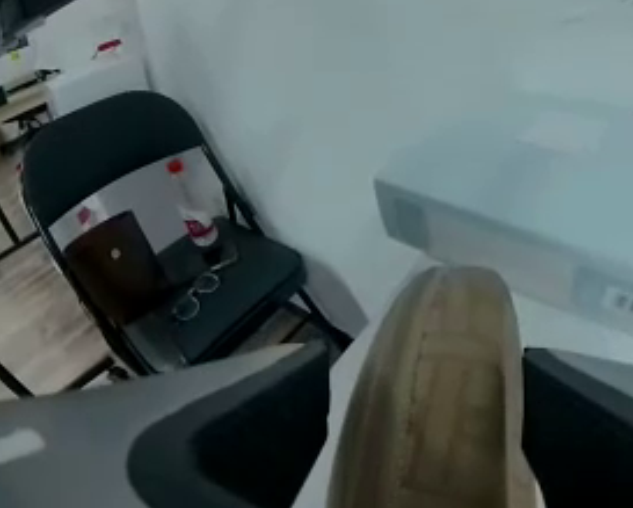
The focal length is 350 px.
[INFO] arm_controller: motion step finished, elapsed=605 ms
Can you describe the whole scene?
Two dark-tipped gripper jaws sit at the bottom of the view on either side of a brownish object that looks like a shoe, with a pale box-like object to the right. On the left, a black folding chair by a white wall holds a clear bottle with a red cap, a pair of glasses and a dark brown item. Behind the chair there is a wood-look floor and part of a cluttered room.
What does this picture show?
A gripper is close to a tan, shoe-like object on a white surface, with a black folding chair holding a bottle and a pair of glasses nearby.
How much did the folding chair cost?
Can't tell from the photo.
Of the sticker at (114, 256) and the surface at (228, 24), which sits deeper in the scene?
the sticker at (114, 256)
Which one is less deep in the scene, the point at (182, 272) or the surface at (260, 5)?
the surface at (260, 5)
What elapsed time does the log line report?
The log line reports an elapsed time of 605 ms.
